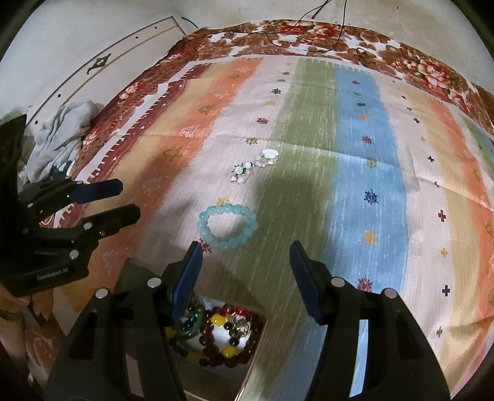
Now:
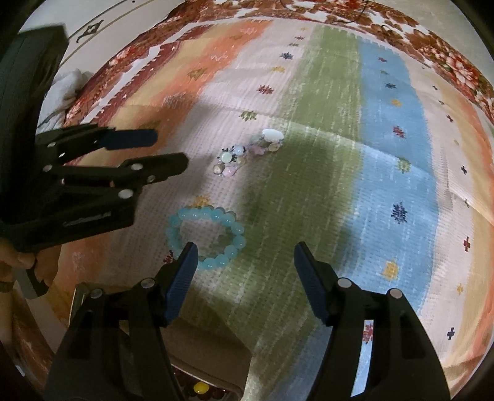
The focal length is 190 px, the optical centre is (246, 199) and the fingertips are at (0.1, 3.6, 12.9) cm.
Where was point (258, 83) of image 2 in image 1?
[256, 116]
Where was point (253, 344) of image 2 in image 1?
[270, 304]
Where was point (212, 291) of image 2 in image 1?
[236, 263]
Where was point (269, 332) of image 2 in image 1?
[282, 292]
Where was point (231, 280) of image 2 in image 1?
[249, 253]
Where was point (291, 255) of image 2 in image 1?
[292, 231]
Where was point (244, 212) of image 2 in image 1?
[255, 206]
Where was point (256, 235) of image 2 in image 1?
[265, 220]
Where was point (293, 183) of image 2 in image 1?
[288, 184]
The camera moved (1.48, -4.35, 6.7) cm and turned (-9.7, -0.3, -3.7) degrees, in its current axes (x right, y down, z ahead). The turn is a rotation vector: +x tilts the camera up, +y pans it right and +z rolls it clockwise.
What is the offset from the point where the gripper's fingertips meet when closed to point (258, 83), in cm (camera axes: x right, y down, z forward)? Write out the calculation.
Same point in image 1: (256, 116)
Lens distortion: too large to triangulate
Estimated depth ≈ 23.4 cm
Right of the camera ≈ 1.7 cm
Down from the camera ≈ -16.5 cm
Offset = (right, down, depth) − fingertips = (1.7, -16.5, 23.4) − (0.1, 3.6, 12.9) = (1.6, -20.1, 10.5) cm
Between the fingers? no
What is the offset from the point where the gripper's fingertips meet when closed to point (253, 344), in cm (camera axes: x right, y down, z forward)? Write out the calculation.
Same point in image 1: (270, 304)
Lens distortion: too large to triangulate
Estimated depth ≈ 12.8 cm
Right of the camera ≈ 0.5 cm
Down from the camera ≈ 12.5 cm
Offset = (right, down, depth) − fingertips = (0.5, 12.5, 12.8) − (0.1, 3.6, 12.9) = (0.4, 8.9, -0.1) cm
Between the fingers? no
